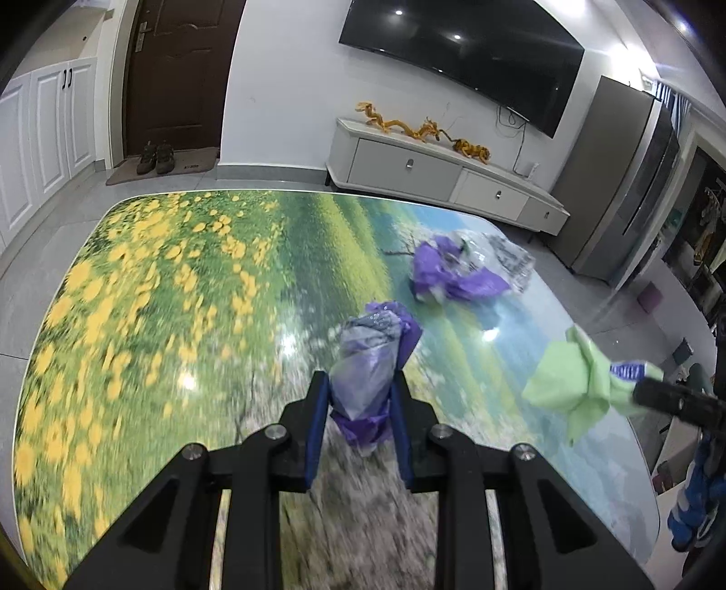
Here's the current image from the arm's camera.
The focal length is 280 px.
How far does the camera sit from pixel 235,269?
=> 21.3 cm
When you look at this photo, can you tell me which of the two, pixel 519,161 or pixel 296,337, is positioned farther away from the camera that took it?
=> pixel 519,161
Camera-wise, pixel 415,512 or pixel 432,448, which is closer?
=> pixel 432,448
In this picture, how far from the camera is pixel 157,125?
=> 132.2 cm
